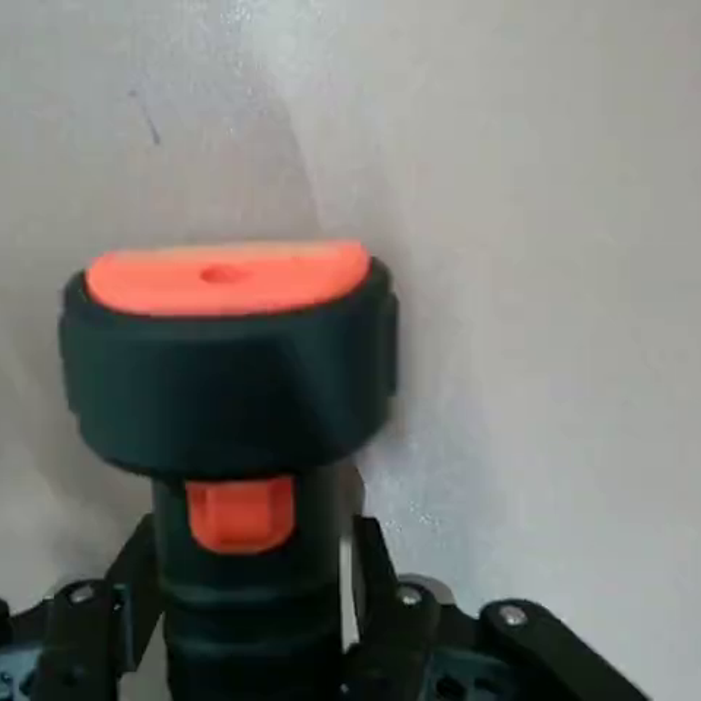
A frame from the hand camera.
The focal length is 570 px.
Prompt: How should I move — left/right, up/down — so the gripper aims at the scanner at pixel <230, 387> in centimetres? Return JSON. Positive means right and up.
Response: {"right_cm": 0.0, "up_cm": 5.5}

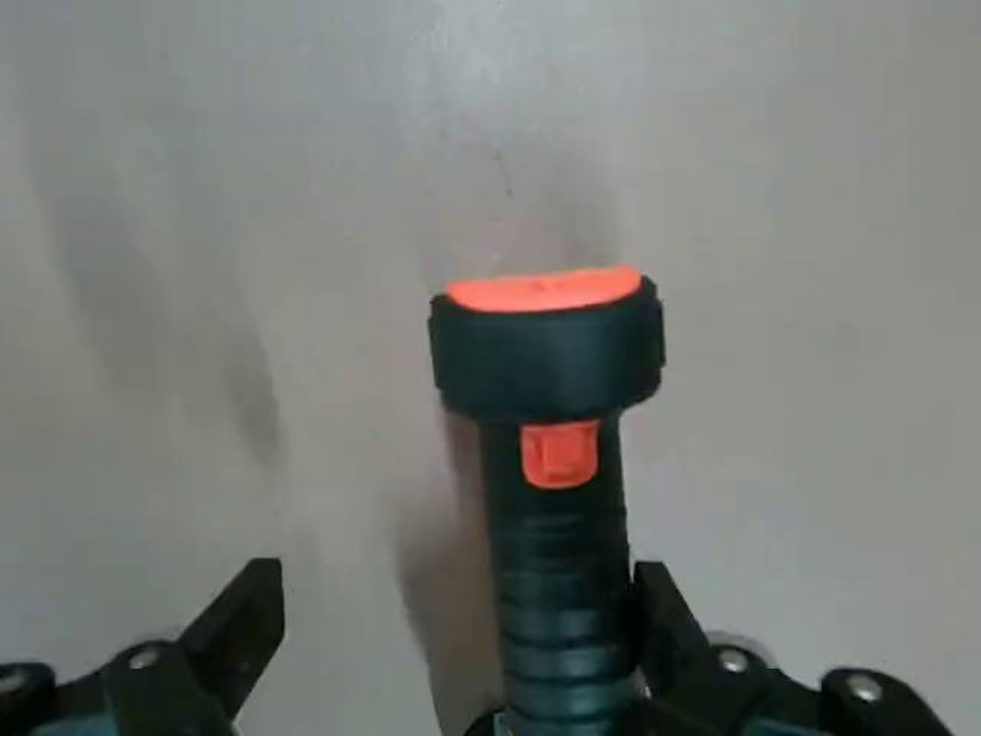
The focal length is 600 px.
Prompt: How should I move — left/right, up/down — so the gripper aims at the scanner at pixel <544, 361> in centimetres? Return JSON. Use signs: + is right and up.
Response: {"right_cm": 1.9, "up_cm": 5.9}

